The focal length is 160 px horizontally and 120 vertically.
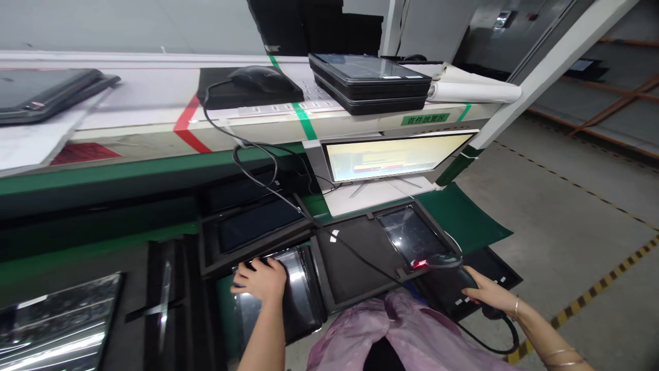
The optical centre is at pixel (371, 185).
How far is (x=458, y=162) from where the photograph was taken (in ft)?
1.967

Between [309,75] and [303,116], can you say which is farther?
[309,75]

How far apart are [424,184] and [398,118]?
49.2 cm

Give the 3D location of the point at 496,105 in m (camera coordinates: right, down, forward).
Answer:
(0.311, -0.266, 0.408)

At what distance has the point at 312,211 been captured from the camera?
2.032 feet

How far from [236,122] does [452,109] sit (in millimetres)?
408

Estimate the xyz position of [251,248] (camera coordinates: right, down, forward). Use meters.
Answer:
(-0.338, 0.230, 0.456)

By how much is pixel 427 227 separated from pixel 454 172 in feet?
0.984

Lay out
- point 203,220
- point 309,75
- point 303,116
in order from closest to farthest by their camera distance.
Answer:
1. point 303,116
2. point 309,75
3. point 203,220

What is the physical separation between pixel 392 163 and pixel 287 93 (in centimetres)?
36.8

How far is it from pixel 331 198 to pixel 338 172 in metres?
0.180

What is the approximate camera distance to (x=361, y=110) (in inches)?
10.91

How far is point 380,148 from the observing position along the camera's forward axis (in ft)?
1.456

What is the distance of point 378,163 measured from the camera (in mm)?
537

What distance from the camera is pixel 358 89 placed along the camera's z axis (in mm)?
246

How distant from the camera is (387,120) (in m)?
0.319

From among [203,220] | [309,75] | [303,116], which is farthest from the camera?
[203,220]

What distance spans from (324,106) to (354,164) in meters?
0.236

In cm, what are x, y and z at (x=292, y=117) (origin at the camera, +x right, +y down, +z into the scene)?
(-12.6, -14.2, 25.9)

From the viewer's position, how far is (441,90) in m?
0.326

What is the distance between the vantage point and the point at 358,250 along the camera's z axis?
0.537 m

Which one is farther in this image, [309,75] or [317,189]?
[317,189]
